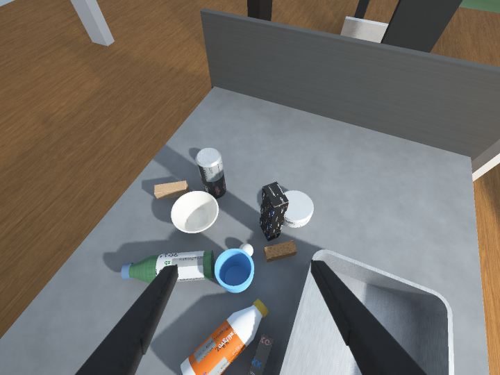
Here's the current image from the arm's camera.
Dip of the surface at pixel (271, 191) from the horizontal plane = 0 degrees
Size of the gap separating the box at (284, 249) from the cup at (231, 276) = 3.7 centimeters
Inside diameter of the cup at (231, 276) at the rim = 6.0 centimeters
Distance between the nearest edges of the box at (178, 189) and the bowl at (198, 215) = 2.4 centimeters
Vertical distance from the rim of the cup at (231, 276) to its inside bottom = 7.6 centimeters
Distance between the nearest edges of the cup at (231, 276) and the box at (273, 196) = 6.7 centimeters
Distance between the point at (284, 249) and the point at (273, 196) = 14.6 centimeters
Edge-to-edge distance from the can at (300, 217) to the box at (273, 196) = 1.6 centimeters
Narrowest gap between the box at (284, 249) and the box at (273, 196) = 1.8 centimeters
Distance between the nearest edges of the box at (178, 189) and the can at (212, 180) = 4.1 centimeters
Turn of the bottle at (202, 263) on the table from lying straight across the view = 5 degrees
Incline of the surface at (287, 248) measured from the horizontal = 0 degrees
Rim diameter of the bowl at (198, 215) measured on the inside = 9.7 centimeters
